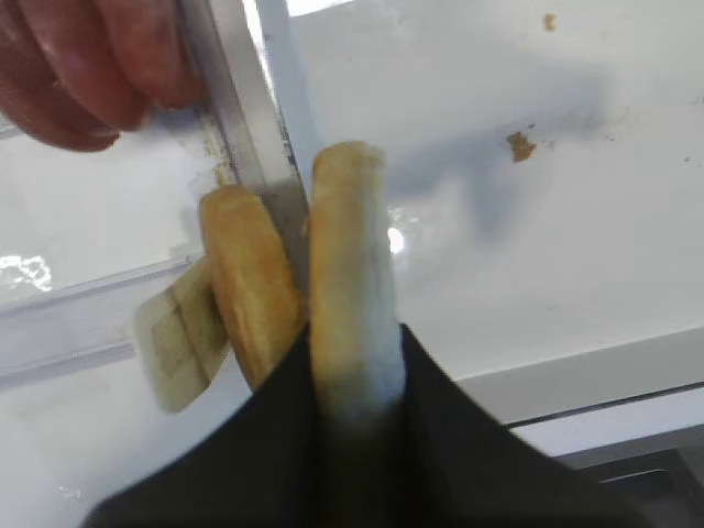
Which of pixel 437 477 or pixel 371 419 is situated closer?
pixel 437 477

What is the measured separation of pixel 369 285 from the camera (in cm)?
9.0

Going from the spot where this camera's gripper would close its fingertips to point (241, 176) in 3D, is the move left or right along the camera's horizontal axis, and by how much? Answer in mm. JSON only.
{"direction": "left", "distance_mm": 45}

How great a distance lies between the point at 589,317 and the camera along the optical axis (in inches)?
8.85

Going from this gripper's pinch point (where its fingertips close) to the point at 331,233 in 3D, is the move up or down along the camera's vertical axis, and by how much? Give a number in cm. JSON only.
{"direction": "up", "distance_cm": 2.9}

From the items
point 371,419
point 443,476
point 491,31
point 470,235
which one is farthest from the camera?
point 470,235

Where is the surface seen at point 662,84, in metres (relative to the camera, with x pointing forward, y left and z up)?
(0.198, -0.113, 0.056)

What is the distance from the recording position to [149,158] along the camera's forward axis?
213 millimetres

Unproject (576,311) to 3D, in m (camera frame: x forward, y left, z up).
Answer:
(0.224, -0.093, -0.030)

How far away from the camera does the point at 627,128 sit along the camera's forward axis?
20.3 centimetres

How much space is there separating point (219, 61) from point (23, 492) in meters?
0.223

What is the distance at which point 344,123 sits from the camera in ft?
0.673

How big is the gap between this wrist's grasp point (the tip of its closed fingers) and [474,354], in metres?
0.123

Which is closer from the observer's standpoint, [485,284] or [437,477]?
[437,477]

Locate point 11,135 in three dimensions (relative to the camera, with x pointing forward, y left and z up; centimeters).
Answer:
(21.2, 13.3, 4.0)

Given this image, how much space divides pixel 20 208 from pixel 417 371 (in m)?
0.196

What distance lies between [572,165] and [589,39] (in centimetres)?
4.5

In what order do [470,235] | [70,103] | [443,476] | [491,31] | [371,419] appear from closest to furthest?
[443,476]
[371,419]
[70,103]
[491,31]
[470,235]

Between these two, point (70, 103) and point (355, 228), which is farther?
point (70, 103)

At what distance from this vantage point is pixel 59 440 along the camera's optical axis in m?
0.250

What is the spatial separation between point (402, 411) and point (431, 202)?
0.443 feet

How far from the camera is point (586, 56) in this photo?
0.642 feet

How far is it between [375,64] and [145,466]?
20.7 centimetres

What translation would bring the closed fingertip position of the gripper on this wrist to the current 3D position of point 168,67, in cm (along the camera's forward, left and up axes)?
(3.2, 5.3, 7.6)

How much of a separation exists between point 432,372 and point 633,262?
6.29 inches

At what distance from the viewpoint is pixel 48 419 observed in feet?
0.810

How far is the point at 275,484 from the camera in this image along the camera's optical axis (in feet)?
0.198
